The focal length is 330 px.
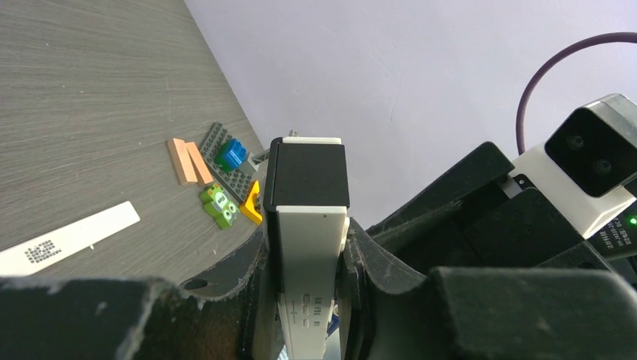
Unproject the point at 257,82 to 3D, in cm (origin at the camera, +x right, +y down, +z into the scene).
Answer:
(-15.5, -24.9, 82.1)

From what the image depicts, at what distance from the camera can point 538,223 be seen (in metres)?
0.181

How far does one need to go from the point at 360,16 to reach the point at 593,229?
2.260 ft

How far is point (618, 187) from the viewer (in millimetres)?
171

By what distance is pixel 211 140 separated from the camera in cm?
61.1

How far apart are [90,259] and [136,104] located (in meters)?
0.252

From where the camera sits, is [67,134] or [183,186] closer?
[67,134]

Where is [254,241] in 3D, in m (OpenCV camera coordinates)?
(-0.021, 0.020, 0.107)

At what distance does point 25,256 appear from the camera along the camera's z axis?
282 millimetres

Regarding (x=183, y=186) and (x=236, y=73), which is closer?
(x=183, y=186)

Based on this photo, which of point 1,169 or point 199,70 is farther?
point 199,70

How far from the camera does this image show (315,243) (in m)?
0.094

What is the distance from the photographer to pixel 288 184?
88 mm

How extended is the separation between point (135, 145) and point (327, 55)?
491 mm

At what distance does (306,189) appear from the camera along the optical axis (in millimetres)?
87

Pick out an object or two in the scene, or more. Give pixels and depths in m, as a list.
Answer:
- white strip (68, 240): 0.320 m
- blue brick (233, 154): 0.593 m

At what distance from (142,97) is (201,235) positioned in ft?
0.775

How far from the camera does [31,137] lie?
333mm
